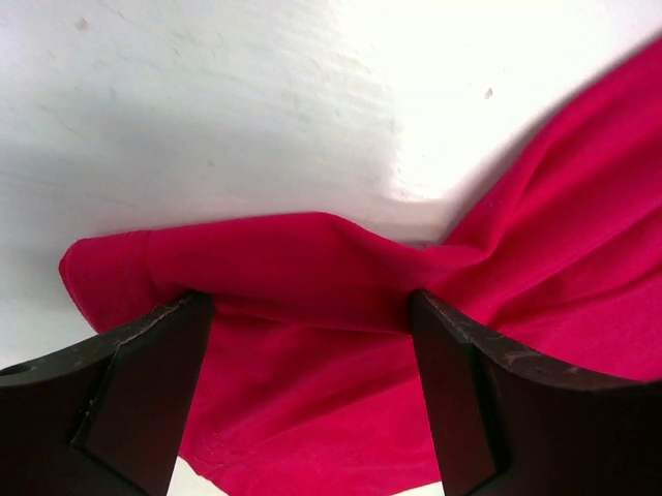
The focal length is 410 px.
The straight-line distance between the gripper tips and the red cloth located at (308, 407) is 5.4 centimeters.
